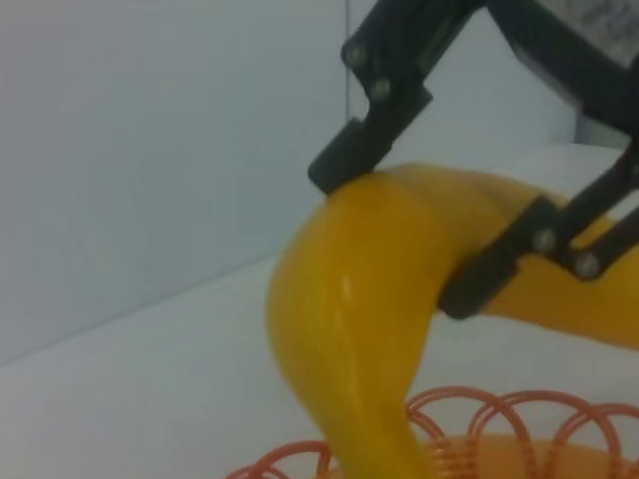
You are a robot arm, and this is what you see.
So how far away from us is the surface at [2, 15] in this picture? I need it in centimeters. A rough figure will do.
43 centimeters

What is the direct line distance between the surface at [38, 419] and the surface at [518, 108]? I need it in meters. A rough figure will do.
0.55 meters

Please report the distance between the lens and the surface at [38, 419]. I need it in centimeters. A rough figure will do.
43 centimeters

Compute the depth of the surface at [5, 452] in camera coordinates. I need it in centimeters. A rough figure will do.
40 centimeters

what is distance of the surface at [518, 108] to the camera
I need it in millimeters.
844 millimeters

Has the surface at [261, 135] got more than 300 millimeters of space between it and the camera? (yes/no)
yes

